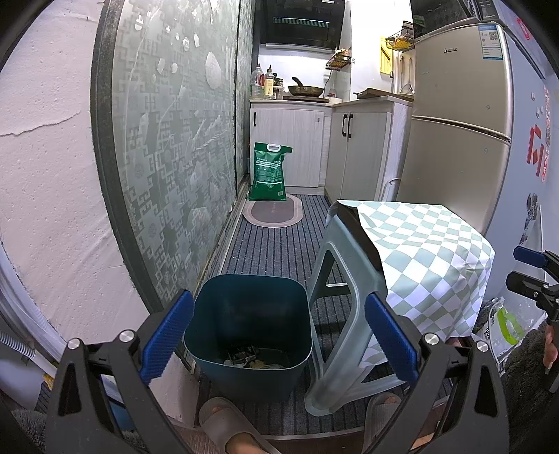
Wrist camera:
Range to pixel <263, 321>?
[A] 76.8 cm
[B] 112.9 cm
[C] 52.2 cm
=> C
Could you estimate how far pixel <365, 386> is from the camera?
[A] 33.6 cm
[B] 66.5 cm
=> A
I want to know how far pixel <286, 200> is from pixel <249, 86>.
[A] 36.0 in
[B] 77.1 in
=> A
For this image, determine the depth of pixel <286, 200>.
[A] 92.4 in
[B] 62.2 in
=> B
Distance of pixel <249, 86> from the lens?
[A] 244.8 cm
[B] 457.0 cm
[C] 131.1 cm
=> C
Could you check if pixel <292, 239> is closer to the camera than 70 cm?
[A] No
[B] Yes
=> A
